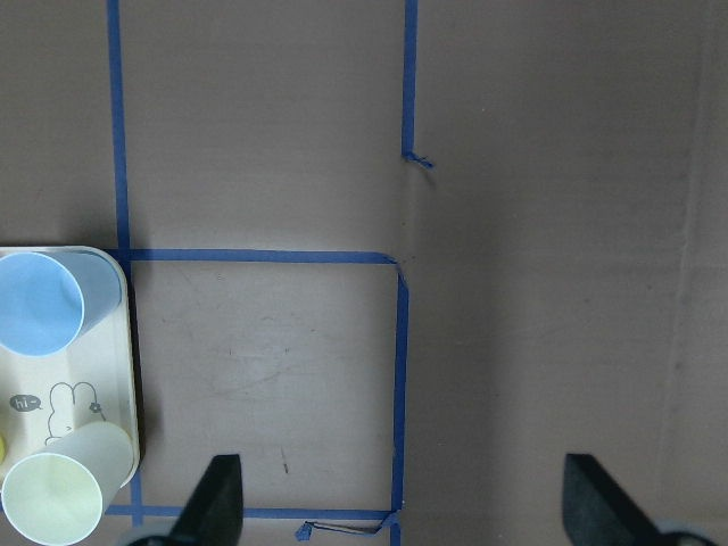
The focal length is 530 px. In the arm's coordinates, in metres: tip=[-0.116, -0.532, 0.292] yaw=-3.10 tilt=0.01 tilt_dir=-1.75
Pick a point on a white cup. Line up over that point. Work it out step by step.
White cup: at (59, 489)
Where the gripper would land: (382, 307)
Gap right in the picture ≈ -0.280 m
Gap up in the picture ≈ -0.147 m
Picture right, in the arm's axes = (cos(yaw), sin(yaw)) = (cos(-3.10), sin(-3.10)) = (-0.999, -0.042)
Picture up, in the arm's axes = (-sin(yaw), cos(yaw)) = (0.042, -0.999)
Move = gap right × picture right + gap up × picture up = -0.280 × (-0.999, -0.042) + (-0.147) × (0.042, -0.999) = (0.274, 0.159) m
Target = tip + move = (-0.116, -0.532) + (0.274, 0.159) = (0.158, -0.373) m
Length of the move = √(0.274² + 0.159²) = 0.317 m
Lined up to begin with (within 0.02 m)? 0.317 ≥ 0.02, so no
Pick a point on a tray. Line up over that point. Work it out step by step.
Tray: at (80, 386)
Where the gripper would land: (382, 307)
Gap right in the picture ≈ -0.272 m
Gap up in the picture ≈ -0.066 m
Picture right, in the arm's axes = (cos(yaw), sin(yaw)) = (cos(-3.10), sin(-3.10)) = (-0.999, -0.042)
Picture up, in the arm's axes = (-sin(yaw), cos(yaw)) = (0.042, -0.999)
Move = gap right × picture right + gap up × picture up = -0.272 × (-0.999, -0.042) + (-0.066) × (0.042, -0.999) = (0.269, 0.077) m
Target = tip + move = (-0.116, -0.532) + (0.269, 0.077) = (0.153, -0.455) m
Length of the move = √(0.269² + 0.077²) = 0.280 m
Lined up to begin with (within 0.02 m)? 0.280 ≥ 0.02, so no
